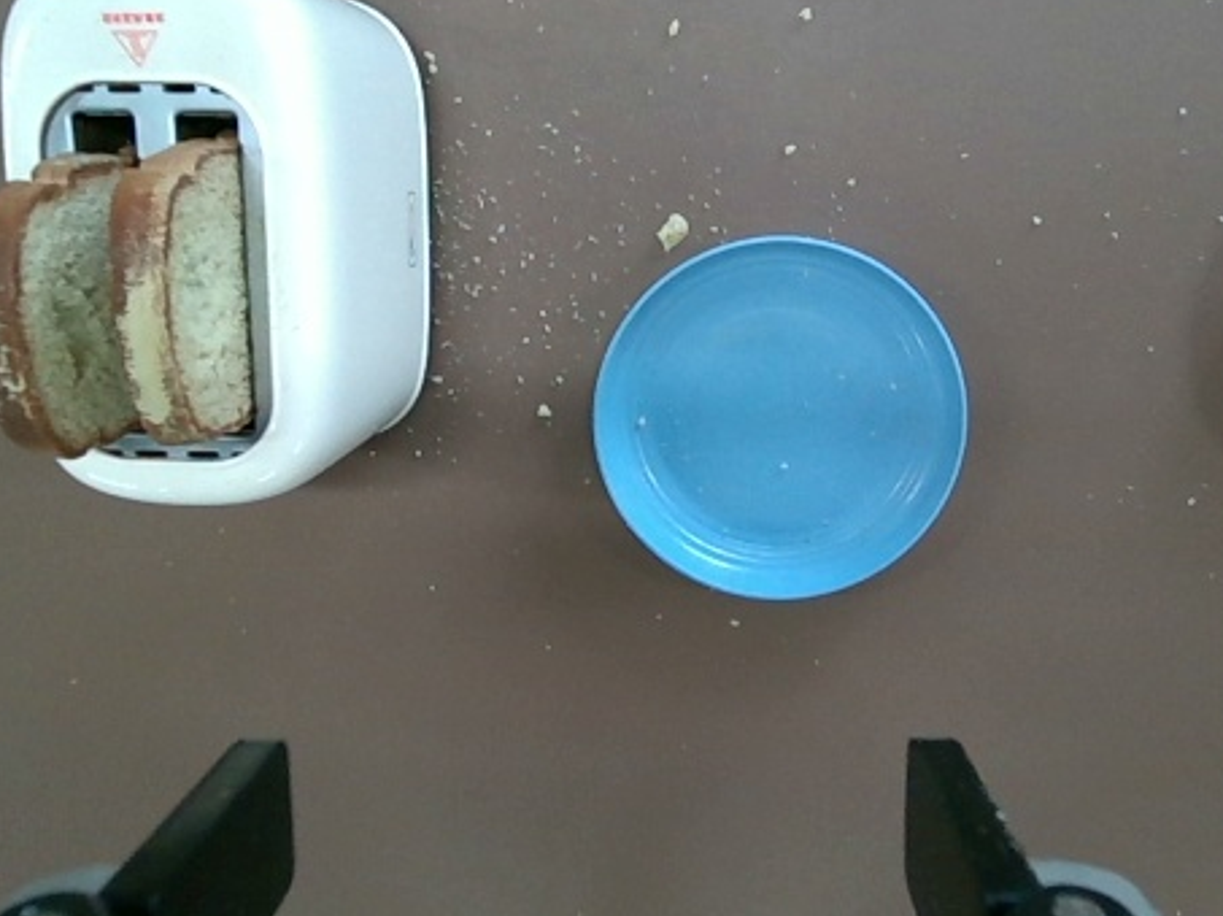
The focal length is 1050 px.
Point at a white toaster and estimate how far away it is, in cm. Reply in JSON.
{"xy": [152, 49], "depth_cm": 39.6}
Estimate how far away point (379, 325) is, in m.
0.483
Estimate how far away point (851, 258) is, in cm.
53.8
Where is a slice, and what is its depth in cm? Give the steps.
Position in the image: (182, 293)
Edge pixels: (171, 148), (192, 442)
Size in pixels = √((192 - 171)² + (442 - 148)²) = 295 px
True size ≈ 10.4 cm
Distance from the camera = focal length × true size / size in pixels = 1050 × 10.4 / 295 = 37.0 cm
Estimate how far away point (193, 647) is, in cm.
61.7
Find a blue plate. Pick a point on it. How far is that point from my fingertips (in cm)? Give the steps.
Where the fingertips would meet: pixel (602, 761), depth ≈ 16.4 cm
Blue plate: pixel (781, 382), depth ≈ 56.8 cm
Forward = object depth - fingertip depth = 56.8 - 16.4 = 40.4 cm
Right of the fingertips ≈ 7.2 cm
Down from the fingertips ≈ -5.3 cm
Total distance = √(forward² + right² + down²) = √(40.4² + 7.2² + (-5.3)²) = 41.4 cm
